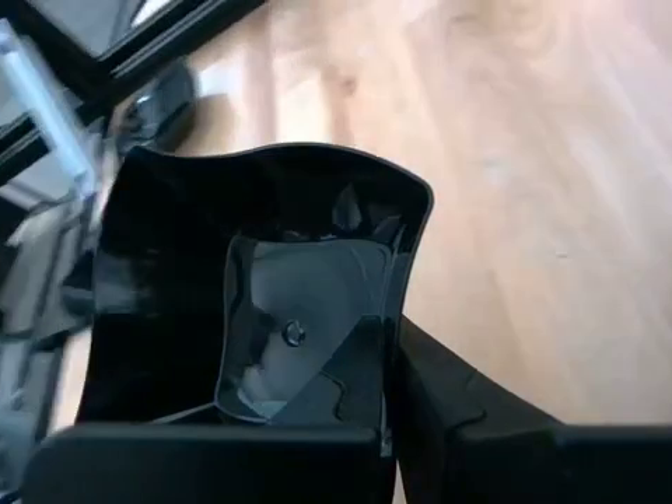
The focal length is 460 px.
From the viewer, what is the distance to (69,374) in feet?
0.959

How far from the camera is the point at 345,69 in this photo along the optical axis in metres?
0.284

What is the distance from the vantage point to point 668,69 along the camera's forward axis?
17.8cm

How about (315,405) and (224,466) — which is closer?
(224,466)

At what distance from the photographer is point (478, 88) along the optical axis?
0.732ft

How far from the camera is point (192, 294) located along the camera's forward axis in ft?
0.426

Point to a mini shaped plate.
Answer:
[262, 223]

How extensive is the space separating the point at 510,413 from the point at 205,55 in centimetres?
40.8

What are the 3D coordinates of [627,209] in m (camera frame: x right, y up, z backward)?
(0.106, 0.015, -0.164)

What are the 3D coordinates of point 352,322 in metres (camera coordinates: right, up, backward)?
(0.004, -0.018, -0.115)

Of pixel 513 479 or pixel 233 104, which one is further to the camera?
pixel 233 104

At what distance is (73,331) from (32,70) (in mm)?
227

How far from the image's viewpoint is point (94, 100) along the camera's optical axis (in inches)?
16.88

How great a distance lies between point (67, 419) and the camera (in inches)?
10.75

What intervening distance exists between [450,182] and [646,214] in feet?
0.253

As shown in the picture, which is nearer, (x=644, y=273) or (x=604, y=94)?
(x=644, y=273)

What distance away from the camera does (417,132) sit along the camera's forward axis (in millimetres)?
230

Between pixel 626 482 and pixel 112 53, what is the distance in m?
0.505
